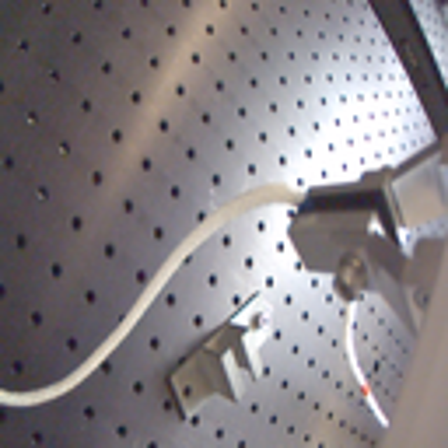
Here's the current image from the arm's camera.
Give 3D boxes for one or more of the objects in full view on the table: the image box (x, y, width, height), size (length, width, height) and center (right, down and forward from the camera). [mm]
- metal bracket: [168, 294, 105, 126]; [93, 34, 29]; [9, 71, 253] mm

